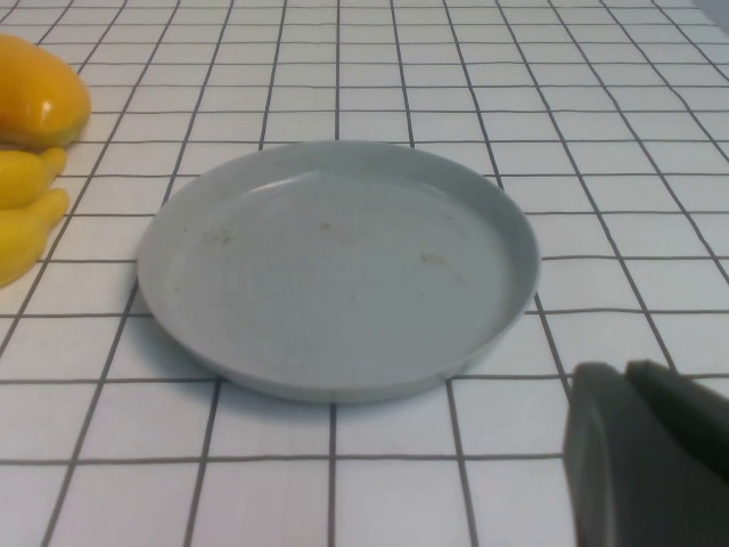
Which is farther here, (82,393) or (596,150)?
(596,150)

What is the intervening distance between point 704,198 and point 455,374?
0.721 feet

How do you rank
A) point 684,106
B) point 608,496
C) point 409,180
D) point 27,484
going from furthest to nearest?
point 684,106 > point 409,180 > point 27,484 > point 608,496

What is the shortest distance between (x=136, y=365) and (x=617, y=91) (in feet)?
1.315

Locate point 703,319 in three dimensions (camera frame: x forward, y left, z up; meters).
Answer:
(0.333, -0.163, -0.015)

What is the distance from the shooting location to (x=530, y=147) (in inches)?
17.91

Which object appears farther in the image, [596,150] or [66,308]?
[596,150]

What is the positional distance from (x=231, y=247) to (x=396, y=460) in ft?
0.509

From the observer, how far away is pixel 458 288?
1.125 ft

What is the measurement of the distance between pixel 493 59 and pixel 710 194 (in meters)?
0.217

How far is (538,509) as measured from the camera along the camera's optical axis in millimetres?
255

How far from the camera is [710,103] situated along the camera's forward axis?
50.5 cm

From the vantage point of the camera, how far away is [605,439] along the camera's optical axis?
0.294 feet

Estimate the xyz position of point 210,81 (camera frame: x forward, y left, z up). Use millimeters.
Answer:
(522, 114, 156)

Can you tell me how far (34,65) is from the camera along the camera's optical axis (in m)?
0.422

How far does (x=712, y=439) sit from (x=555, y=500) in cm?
18.1

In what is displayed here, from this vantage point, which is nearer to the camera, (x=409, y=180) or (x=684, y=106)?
(x=409, y=180)

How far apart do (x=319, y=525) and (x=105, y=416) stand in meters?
0.102

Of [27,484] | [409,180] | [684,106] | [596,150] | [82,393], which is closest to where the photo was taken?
[27,484]

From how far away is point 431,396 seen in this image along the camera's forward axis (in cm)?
29.5

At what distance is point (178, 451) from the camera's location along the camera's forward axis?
0.272 metres

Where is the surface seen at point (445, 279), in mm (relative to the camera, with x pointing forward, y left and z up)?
(348, -42, 4)

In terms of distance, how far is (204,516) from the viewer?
0.251 meters
